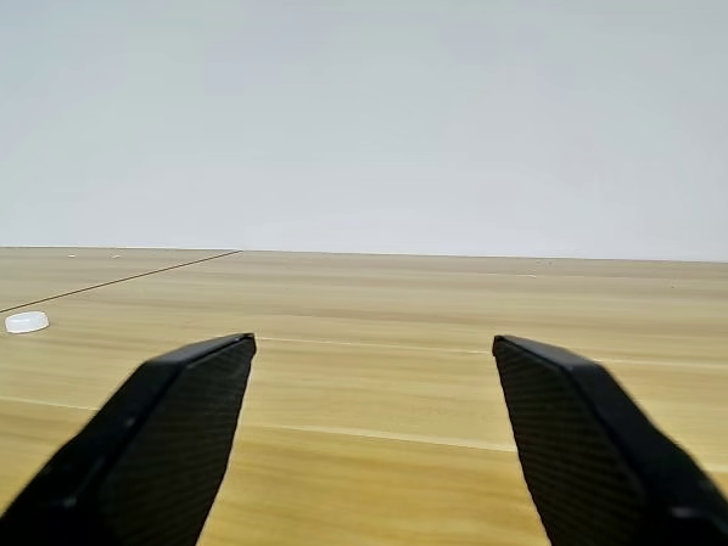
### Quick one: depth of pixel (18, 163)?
About 65.2 cm

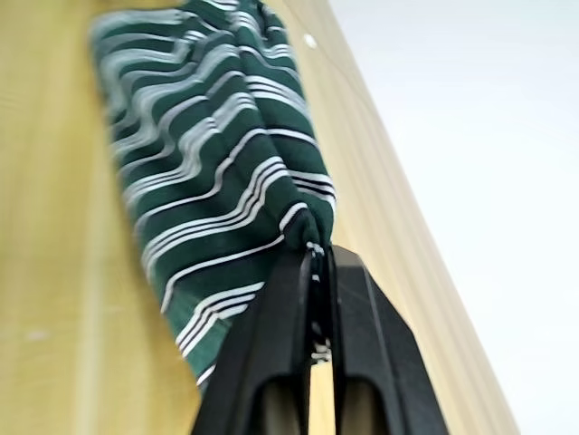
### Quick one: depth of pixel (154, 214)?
About 14.9 cm

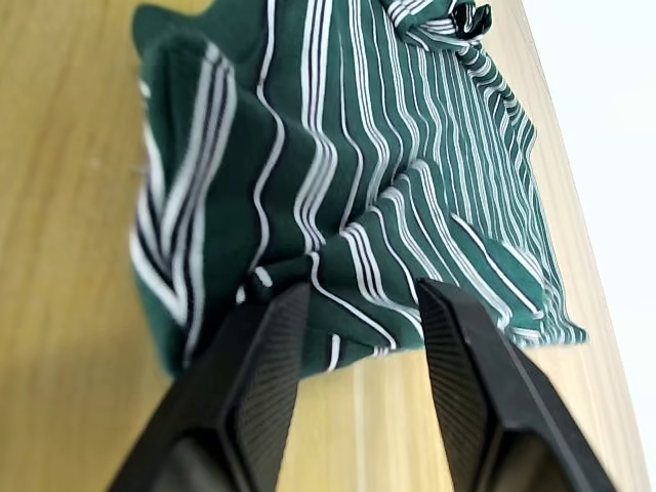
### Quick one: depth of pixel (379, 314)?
About 12.1 cm

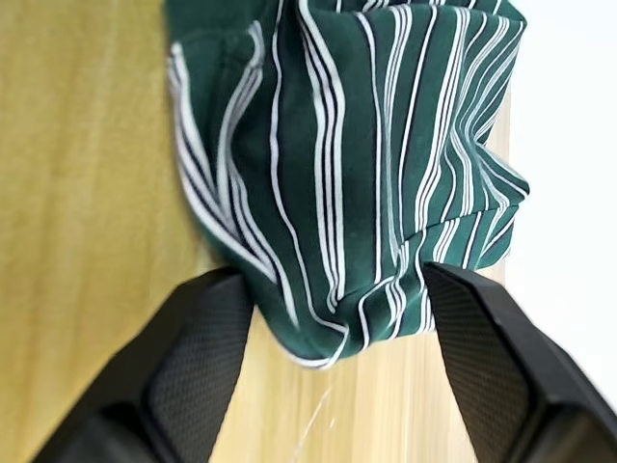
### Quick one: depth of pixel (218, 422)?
About 7.5 cm

